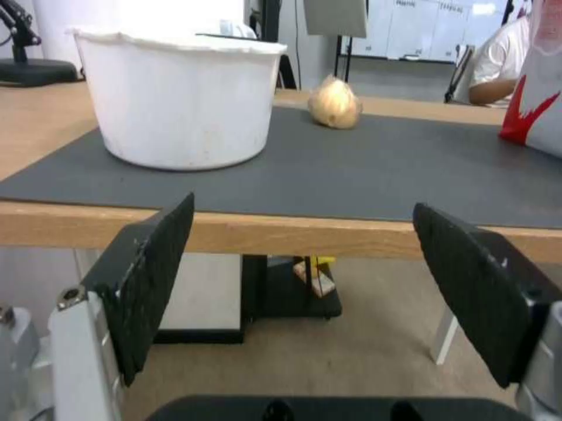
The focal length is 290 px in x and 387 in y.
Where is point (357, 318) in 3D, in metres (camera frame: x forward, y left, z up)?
(1.294, -0.352, -0.368)

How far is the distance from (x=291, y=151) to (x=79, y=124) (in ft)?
1.018

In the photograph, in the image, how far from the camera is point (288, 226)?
0.256m

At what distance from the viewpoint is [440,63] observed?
2.951 meters

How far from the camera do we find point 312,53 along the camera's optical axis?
2.955 metres

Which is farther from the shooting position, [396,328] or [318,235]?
[396,328]

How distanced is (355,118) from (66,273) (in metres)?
1.015

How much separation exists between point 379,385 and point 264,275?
551 mm

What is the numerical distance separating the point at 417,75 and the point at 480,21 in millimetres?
693

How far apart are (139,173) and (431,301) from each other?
149.0 centimetres

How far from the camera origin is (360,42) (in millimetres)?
2800

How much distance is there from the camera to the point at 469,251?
95 mm

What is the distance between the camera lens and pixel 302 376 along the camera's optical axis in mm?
1055

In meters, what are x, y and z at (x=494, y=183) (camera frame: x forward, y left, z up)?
(0.360, -0.274, 0.026)

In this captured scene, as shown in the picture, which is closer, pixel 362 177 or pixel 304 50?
pixel 362 177

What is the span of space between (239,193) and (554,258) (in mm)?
323

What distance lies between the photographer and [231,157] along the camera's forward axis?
1.057ft

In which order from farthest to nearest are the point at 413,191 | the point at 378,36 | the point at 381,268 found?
the point at 378,36
the point at 381,268
the point at 413,191

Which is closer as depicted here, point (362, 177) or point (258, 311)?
point (362, 177)

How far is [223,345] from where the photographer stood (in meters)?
1.130

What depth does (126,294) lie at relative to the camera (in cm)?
8.0

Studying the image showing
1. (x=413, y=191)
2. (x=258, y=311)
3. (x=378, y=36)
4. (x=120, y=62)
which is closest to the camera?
(x=120, y=62)

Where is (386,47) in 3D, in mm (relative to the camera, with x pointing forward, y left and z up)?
(2847, -1066, 1235)
